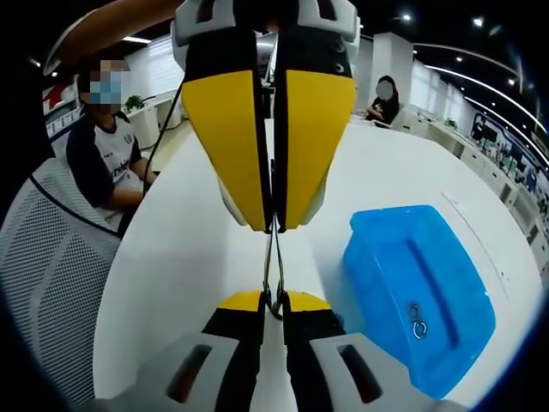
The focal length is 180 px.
How do the spot at pixel (394, 275) and the spot at pixel (174, 136) compare, which is closer to the camera? -> That's the spot at pixel (394, 275).
Let me know the depth of the spot at pixel (237, 300). Give it in metres. -> Roughly 0.088 meters from the viewpoint.
depth of the spot at pixel (400, 219)
Give it in metres. -> I'd estimate 0.151 meters.
